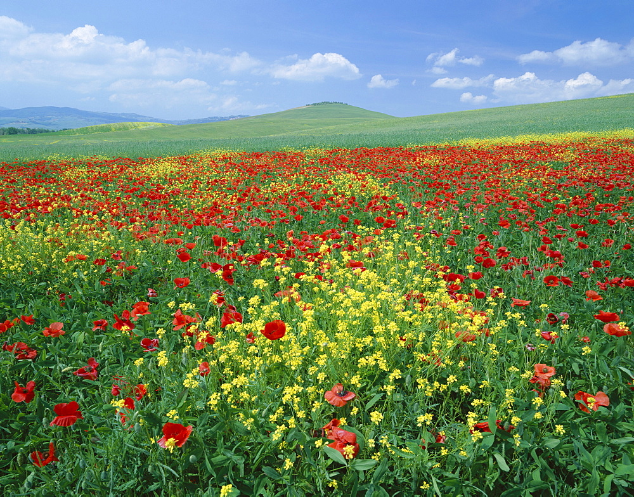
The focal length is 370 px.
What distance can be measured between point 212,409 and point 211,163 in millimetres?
12706

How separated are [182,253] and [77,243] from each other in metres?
2.55

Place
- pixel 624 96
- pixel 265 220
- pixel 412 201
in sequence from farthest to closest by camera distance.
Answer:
1. pixel 624 96
2. pixel 412 201
3. pixel 265 220

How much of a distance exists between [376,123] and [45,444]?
50.9 meters

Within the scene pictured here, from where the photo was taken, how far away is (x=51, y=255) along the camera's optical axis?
449 centimetres

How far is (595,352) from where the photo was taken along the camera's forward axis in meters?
2.49

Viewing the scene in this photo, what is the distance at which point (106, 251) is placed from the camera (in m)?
4.60

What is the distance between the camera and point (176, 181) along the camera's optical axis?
9188mm

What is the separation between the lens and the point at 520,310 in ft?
11.3

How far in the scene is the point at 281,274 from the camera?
160 inches

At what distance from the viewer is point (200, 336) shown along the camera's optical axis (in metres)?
2.62

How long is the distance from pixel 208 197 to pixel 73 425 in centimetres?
582

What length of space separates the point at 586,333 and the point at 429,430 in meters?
1.76

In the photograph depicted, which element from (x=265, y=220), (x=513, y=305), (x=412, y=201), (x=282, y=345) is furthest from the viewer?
(x=412, y=201)

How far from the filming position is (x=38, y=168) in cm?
1212

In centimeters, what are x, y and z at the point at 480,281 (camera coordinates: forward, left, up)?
(410, -182, -37)

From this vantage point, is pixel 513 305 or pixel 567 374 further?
pixel 513 305

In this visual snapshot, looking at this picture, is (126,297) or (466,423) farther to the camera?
(126,297)

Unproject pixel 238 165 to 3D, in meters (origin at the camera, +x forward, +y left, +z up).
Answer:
(12.60, 2.69, 2.86)

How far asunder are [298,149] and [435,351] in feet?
59.7

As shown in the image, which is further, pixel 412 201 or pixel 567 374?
pixel 412 201

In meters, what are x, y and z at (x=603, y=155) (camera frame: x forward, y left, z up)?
(11.08, -8.65, 2.80)

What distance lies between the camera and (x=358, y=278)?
374 centimetres
